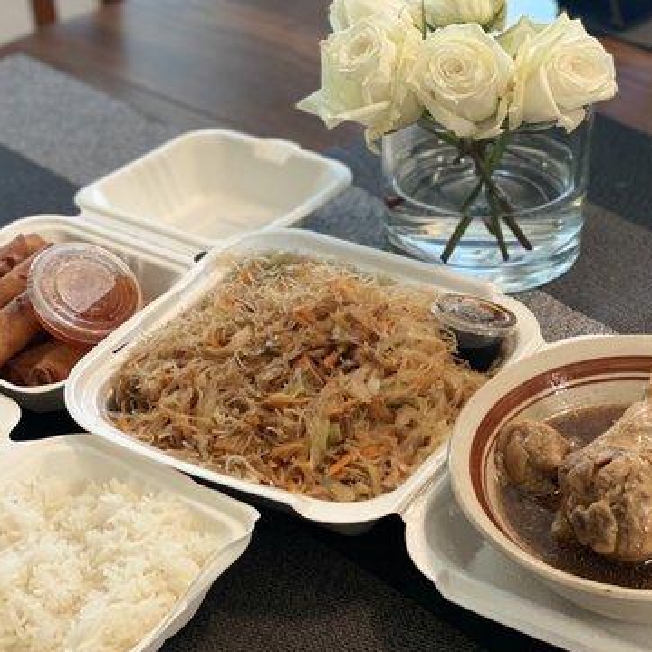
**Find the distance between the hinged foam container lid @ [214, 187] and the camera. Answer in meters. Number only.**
1.127

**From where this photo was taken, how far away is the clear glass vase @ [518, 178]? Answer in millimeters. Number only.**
990

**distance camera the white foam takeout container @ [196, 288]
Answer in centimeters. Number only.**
96.2

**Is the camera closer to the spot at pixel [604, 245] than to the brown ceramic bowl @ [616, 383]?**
No

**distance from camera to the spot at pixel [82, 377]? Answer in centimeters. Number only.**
89.9

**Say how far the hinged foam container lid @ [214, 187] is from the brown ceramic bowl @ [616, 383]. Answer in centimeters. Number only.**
39.6

